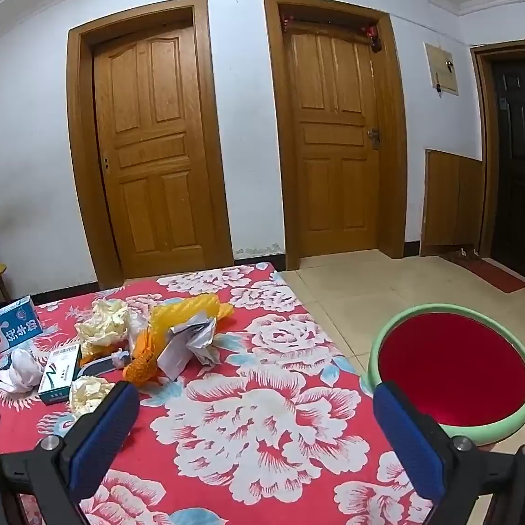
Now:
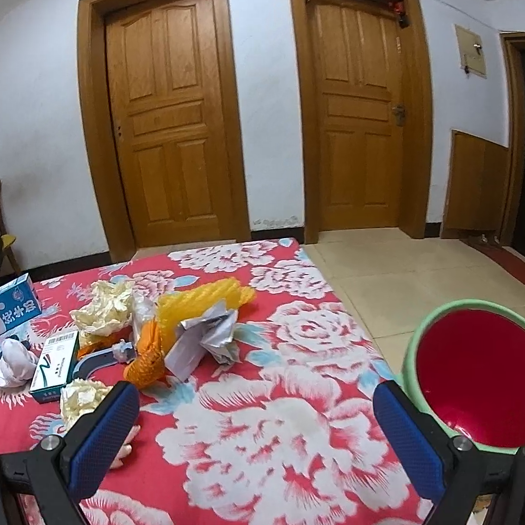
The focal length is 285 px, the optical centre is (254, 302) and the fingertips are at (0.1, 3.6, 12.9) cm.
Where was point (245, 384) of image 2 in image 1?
[225, 380]
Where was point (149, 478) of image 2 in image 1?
[144, 457]
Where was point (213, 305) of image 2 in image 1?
[196, 314]
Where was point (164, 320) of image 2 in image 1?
[156, 327]
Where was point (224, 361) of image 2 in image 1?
[206, 362]
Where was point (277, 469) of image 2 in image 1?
[252, 443]
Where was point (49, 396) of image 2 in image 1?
[55, 398]
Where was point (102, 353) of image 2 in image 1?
[102, 360]
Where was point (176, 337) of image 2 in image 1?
[166, 342]
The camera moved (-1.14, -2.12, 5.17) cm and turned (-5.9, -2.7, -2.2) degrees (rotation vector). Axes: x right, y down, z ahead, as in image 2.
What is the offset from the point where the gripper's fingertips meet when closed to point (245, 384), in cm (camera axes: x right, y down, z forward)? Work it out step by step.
Same point in image 1: (225, 380)
Lens distortion: small
Corrected for the turn = (225, 380) rotated by (5.9, 2.7, 2.2) degrees = (237, 348)
Parallax in y = 348 - 384 = -36 px
Pixels from centre = 348 - 302 = 46 px
Depth = (focal length * move down - pixels from centre * move ahead) / parallax = (285 * (-2.12) - 46 * 5.17) / (-36) = (-604.2 - 237.82) / (-36) = -842.02 / (-36) = 23.4 cm
Right of the camera ~ -0.8 cm
Down from the camera ~ 7.0 cm
Offset = (right, down, depth) - fingertips = (-0.8, 7.0, 23.4) - (0.1, 3.6, 12.9) = (-0.9, 3.4, 10.5) cm
Between the fingers? no
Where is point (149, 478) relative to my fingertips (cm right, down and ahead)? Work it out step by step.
Same point in image 1: (144, 457)
Lens distortion: too large to triangulate
Estimated depth ~ 16.3 cm
Right of the camera ~ -7.5 cm
Down from the camera ~ 12.5 cm
Offset = (right, down, depth) - fingertips = (-7.5, 12.5, 16.3) - (0.1, 3.6, 12.9) = (-7.6, 8.9, 3.4) cm
Between the fingers? no
